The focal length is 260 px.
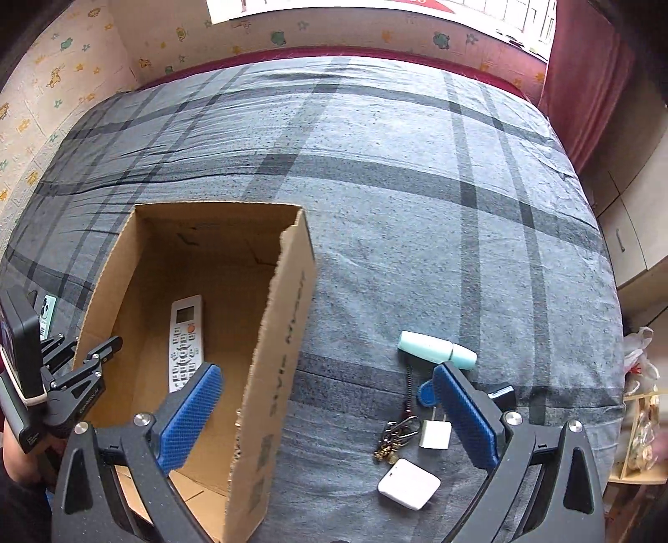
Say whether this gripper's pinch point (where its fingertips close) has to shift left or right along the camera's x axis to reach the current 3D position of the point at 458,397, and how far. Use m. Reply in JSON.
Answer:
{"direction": "right", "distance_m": 0.048}

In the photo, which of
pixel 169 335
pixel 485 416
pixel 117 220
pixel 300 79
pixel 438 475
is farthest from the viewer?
pixel 300 79

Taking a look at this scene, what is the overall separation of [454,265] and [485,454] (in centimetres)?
26.9

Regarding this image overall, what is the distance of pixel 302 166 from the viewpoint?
0.367 m

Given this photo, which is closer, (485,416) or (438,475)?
(485,416)

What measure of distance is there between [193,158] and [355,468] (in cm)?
57.4

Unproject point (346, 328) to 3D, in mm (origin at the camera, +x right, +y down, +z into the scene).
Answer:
(18, 40, 270)

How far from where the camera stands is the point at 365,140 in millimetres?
390

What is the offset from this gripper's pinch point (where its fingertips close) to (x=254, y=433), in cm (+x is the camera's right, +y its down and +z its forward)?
(-5.3, 6.2, 2.3)

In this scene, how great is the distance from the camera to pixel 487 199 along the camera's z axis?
32.9cm

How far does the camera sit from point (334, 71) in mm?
490

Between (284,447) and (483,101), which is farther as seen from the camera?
(483,101)

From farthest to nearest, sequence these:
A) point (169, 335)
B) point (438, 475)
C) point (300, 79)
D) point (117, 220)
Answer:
point (300, 79) > point (117, 220) > point (169, 335) > point (438, 475)

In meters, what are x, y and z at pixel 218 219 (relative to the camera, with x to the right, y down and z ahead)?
(-0.108, -0.070, 0.229)

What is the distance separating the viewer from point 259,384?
0.502ft

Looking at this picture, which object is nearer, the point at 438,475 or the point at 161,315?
the point at 438,475

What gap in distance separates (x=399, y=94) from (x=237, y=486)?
70.1cm

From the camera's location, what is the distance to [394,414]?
0.235 meters

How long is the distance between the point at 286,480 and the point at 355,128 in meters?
0.541

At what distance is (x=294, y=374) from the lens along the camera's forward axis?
0.825 feet

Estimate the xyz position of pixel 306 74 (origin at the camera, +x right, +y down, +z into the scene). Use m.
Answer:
(-0.060, -0.561, 0.493)

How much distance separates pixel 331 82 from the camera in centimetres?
47.5

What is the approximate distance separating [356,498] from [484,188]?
0.460 metres

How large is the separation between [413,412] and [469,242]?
0.741ft

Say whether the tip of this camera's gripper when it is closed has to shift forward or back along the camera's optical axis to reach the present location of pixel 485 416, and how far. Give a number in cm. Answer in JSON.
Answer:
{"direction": "back", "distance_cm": 6.3}

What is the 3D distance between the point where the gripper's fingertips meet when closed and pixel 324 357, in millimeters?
135

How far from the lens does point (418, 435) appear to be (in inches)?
8.81
